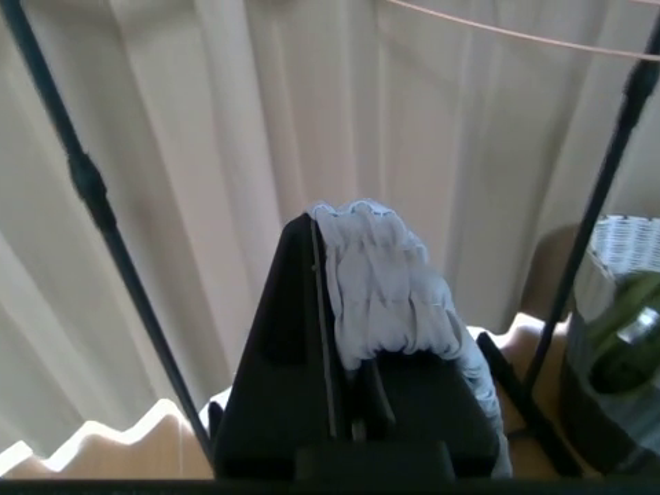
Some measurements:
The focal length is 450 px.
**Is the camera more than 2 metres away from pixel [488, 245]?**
Nope

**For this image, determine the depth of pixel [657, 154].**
Around 0.859 metres.

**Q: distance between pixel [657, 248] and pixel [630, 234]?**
0.062 metres

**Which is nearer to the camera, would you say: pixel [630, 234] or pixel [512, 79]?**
Pixel [512, 79], it seems.

